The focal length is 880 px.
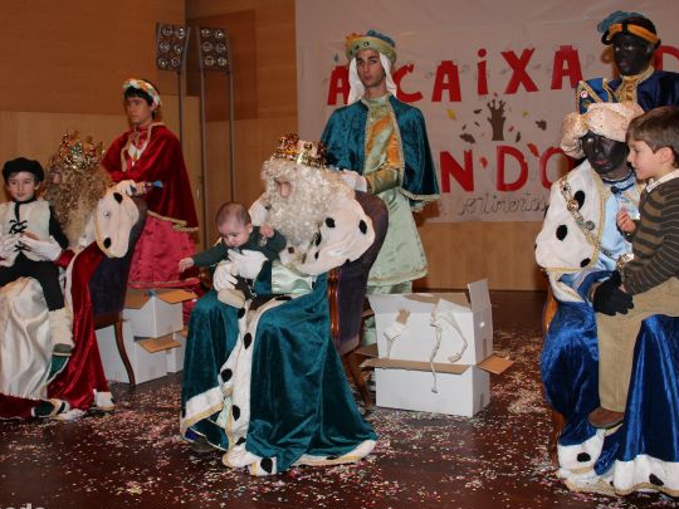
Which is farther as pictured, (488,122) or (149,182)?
(488,122)

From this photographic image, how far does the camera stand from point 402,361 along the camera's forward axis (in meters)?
4.32

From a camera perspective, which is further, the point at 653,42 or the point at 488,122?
the point at 488,122

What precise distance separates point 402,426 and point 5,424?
6.33ft

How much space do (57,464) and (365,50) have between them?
2.59 metres

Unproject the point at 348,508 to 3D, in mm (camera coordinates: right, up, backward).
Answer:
(32, -886, -3082)

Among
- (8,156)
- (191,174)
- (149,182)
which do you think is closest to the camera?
(149,182)

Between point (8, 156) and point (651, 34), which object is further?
point (8, 156)

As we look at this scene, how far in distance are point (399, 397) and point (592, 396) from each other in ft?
4.22

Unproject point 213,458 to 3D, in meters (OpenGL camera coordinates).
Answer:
(-0.53, -0.86, -3.69)

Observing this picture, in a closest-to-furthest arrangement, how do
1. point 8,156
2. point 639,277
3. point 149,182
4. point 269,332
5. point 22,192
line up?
1. point 639,277
2. point 269,332
3. point 22,192
4. point 149,182
5. point 8,156

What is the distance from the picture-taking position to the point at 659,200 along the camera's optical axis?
292 centimetres

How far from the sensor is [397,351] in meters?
4.35

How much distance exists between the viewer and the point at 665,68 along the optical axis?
7.26 meters

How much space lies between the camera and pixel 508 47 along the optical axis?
25.8 feet

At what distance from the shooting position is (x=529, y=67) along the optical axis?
780 centimetres

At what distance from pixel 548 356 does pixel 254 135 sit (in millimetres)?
6330

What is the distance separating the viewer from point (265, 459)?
137 inches

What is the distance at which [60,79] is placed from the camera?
317 inches

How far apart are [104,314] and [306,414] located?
1.64m

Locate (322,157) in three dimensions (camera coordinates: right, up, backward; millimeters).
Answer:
(-76, 432, -3914)

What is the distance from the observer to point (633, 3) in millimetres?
7421

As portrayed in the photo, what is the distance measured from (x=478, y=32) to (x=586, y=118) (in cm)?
496
